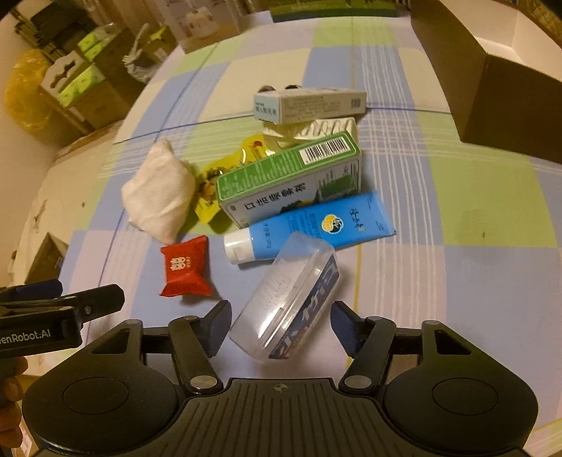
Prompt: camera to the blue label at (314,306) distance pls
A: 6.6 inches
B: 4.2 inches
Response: A

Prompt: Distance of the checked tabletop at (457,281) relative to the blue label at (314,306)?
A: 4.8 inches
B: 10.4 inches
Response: A

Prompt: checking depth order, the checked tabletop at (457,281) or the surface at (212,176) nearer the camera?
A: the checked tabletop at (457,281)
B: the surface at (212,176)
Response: A

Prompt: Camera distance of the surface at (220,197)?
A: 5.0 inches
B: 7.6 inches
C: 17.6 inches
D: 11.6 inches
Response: B

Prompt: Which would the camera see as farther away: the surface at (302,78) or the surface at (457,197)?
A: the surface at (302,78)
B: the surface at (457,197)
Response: A

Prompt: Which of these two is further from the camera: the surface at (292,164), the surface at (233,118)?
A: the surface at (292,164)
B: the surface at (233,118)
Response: B

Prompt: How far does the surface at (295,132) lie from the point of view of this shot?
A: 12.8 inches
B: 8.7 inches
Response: B

